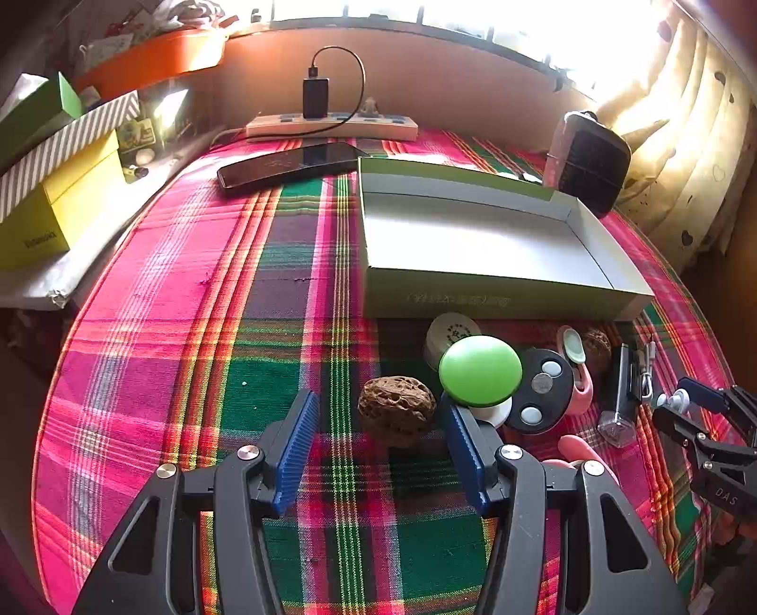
the brown walnut grasp width - 2.9 centimetres
front-most of the green-topped knob, the pink clip - the green-topped knob
deeper of the brown walnut and the plaid-covered tabletop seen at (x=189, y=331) - the plaid-covered tabletop
the black round disc vs the open green box nearer camera - the black round disc
